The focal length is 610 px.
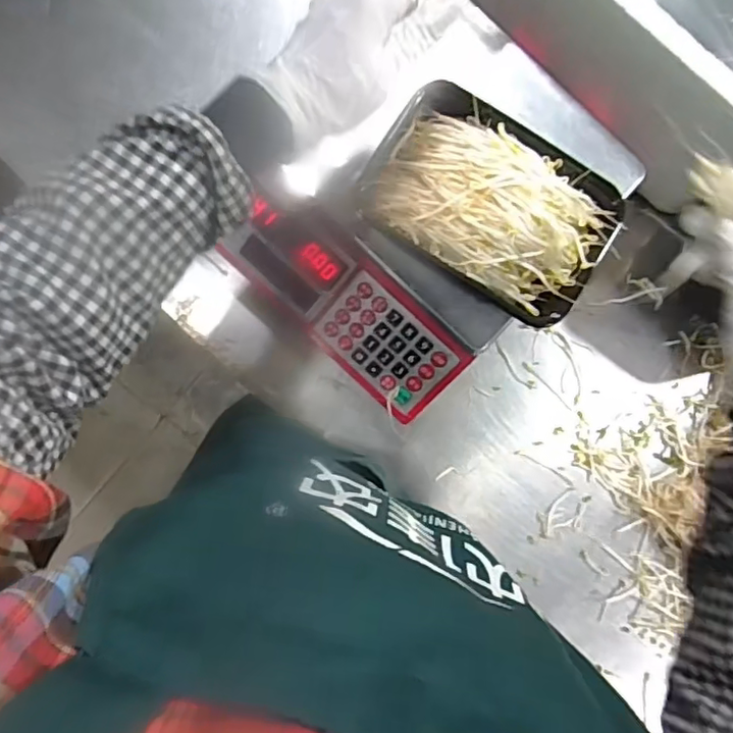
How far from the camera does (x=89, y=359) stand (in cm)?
32.0

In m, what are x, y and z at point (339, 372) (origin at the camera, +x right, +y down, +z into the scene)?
(-0.026, 0.006, 0.597)

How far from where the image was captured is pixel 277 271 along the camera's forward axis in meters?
0.561

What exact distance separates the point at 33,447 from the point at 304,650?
0.524 ft

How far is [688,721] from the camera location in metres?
0.336

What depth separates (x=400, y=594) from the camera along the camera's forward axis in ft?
0.822

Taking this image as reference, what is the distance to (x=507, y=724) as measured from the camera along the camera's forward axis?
0.721ft

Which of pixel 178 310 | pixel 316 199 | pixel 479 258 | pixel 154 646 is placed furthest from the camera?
pixel 178 310

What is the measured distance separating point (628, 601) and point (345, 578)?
0.489 m

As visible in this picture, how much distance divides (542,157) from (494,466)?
30.4cm

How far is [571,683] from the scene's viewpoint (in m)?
0.276

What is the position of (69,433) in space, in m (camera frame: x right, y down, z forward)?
(-0.164, 0.037, 0.338)

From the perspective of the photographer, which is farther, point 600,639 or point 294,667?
point 600,639

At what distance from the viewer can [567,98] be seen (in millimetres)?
530

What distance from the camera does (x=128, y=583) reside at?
0.717 feet

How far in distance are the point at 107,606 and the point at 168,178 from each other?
0.685 ft

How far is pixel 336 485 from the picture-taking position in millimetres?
322

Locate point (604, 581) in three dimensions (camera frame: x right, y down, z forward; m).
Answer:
(0.239, 0.217, 0.616)

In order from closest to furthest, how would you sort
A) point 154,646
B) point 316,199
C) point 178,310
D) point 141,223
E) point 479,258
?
point 154,646, point 141,223, point 479,258, point 316,199, point 178,310

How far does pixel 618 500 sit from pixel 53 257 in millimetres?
555

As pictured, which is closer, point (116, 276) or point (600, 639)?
point (116, 276)

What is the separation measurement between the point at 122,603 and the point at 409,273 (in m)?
0.384

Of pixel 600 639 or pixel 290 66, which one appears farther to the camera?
pixel 600 639
